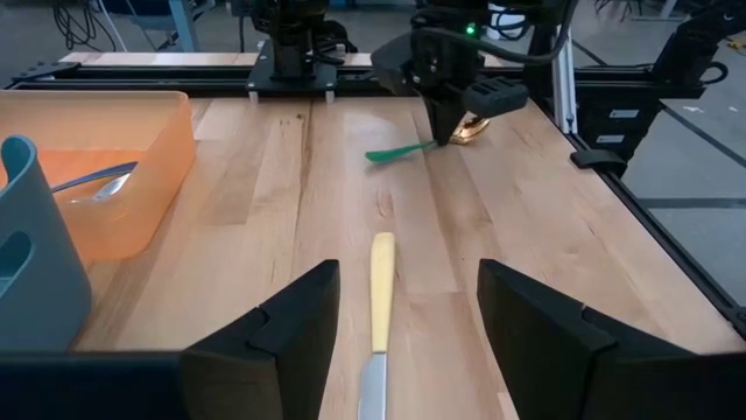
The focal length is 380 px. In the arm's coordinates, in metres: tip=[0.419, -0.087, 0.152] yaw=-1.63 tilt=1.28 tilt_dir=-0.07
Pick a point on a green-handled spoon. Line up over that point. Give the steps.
Green-handled spoon: pixel (401, 152)
Going straight down, the gripper lands: below the picture
Offset right in the picture ≈ 0.023 m
Offset up in the picture ≈ 0.313 m
Picture right, in the arm's axes = (cos(yaw), sin(yaw)) = (cos(-1.63), sin(-1.63)) = (-0.059, -0.998)
Picture up, in the arm's axes = (-sin(yaw), cos(yaw)) = (0.998, -0.059)
Move = offset right × picture right + offset up × picture up = 0.023 × (-0.059, -0.998) + 0.313 × (0.998, -0.059) = (0.311, -0.041) m
New position = tip + move = (0.419, -0.087) + (0.311, -0.041) = (0.730, -0.128) m
Distance to move = √(0.311² + (-0.041)²) = 0.314 m
Lined up to begin with (within 0.02 m)? 0.314 ≥ 0.02, so no
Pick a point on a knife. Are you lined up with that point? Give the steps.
Knife: pixel (381, 291)
Going straight down, the gripper lands: below the picture
Offset right in the picture ≈ 0.000 m
Offset up in the picture ≈ 0.119 m
Picture right, in the arm's axes = (cos(yaw), sin(yaw)) = (cos(-1.63), sin(-1.63)) = (-0.059, -0.998)
Picture up, in the arm's axes = (-sin(yaw), cos(yaw)) = (0.998, -0.059)
Move = offset right × picture right + offset up × picture up = 0.000 × (-0.059, -0.998) + 0.119 × (0.998, -0.059) = (0.119, -0.007) m
New position = tip + move = (0.419, -0.087) + (0.119, -0.007) = (0.538, -0.094) m
Distance to move = √(0.119² + (-0.007)²) = 0.119 m
Lined up (within 0.02 m)? 0.119 ≥ 0.02, so no
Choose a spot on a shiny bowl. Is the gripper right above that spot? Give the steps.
Shiny bowl: pixel (472, 128)
Going straight down, the gripper lands: below the picture
Offset right in the picture ≈ 0.112 m
Offset up in the picture ≈ 0.361 m
Picture right, in the arm's axes = (cos(yaw), sin(yaw)) = (cos(-1.63), sin(-1.63)) = (-0.059, -0.998)
Picture up, in the arm's axes = (-sin(yaw), cos(yaw)) = (0.998, -0.059)
Move = offset right × picture right + offset up × picture up = 0.112 × (-0.059, -0.998) + 0.361 × (0.998, -0.059) = (0.354, -0.133) m
New position = tip + move = (0.419, -0.087) + (0.354, -0.133) = (0.773, -0.220) m
Distance to move = √(0.354² + (-0.133)²) = 0.378 m
Lined up (within 0.02 m)? 0.378 ≥ 0.02, so no
